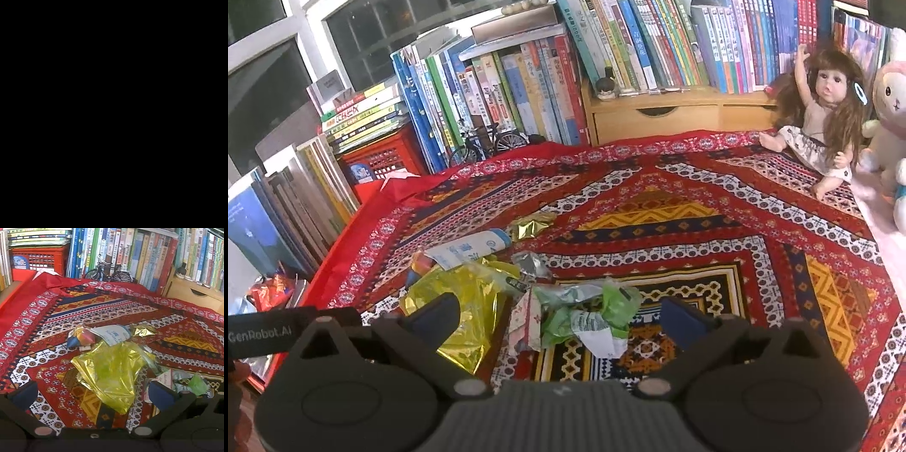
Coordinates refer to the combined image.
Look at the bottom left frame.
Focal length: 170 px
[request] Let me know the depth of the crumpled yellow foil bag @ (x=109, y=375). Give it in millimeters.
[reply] 320 mm
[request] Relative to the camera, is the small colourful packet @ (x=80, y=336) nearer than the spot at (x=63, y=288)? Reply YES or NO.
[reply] YES
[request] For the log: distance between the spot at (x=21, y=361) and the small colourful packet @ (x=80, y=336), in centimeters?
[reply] 14.7 cm
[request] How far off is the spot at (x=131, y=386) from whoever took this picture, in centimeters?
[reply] 31.6 cm
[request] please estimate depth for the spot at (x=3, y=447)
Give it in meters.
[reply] 0.041 m
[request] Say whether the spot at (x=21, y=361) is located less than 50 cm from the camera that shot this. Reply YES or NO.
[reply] YES
